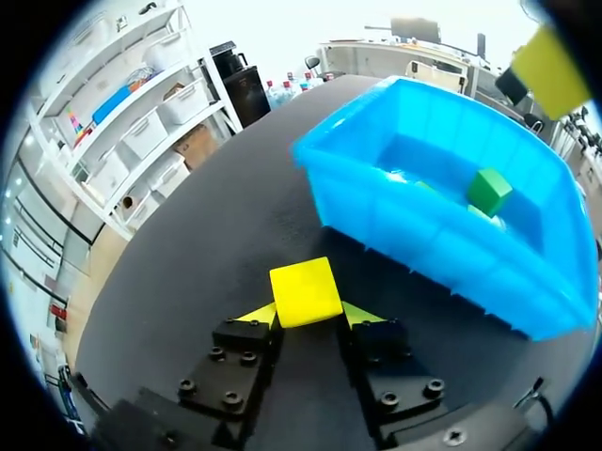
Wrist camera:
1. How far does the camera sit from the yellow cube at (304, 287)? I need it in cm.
9
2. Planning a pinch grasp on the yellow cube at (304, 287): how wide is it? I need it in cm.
3
